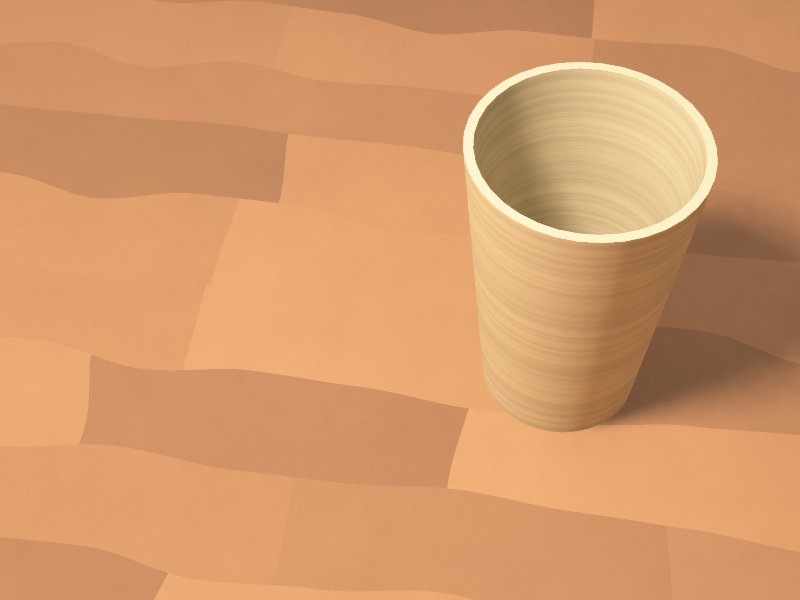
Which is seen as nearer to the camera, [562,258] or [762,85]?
[562,258]

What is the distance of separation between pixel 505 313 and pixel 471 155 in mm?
54

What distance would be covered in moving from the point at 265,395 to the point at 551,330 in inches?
4.39

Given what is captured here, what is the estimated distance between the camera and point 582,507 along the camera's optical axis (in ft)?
1.620

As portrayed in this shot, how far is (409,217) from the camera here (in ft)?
1.881

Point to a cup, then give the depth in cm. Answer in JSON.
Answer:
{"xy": [579, 179], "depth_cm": 49.7}

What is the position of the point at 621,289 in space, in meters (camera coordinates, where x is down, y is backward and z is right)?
(-0.003, -0.443, 0.064)

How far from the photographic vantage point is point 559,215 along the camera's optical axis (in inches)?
19.99

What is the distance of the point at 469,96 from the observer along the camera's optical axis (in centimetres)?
61.5

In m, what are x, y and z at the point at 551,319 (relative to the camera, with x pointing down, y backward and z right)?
(0.006, -0.457, 0.045)

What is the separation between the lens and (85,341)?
535mm

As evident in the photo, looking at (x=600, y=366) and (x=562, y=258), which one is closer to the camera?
(x=562, y=258)

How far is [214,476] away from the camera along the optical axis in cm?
50.0

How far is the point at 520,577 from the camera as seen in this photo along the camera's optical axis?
0.477 meters

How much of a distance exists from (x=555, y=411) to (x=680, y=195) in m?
0.084

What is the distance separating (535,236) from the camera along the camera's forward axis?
0.426 meters

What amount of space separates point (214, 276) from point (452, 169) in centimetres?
10.3

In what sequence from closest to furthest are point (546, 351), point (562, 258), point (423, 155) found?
point (562, 258) < point (546, 351) < point (423, 155)
